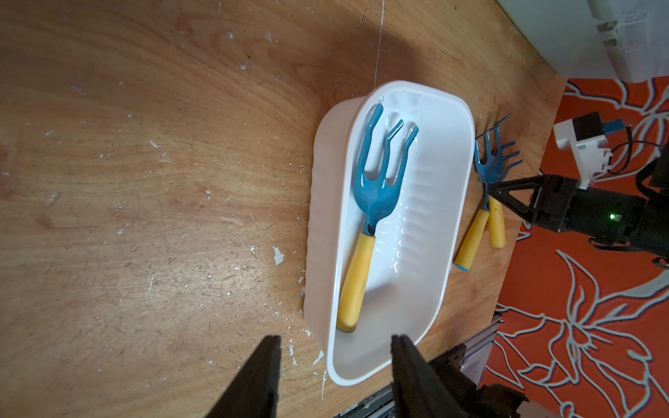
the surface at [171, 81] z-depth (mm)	150
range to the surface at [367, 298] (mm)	311
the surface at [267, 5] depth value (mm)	170
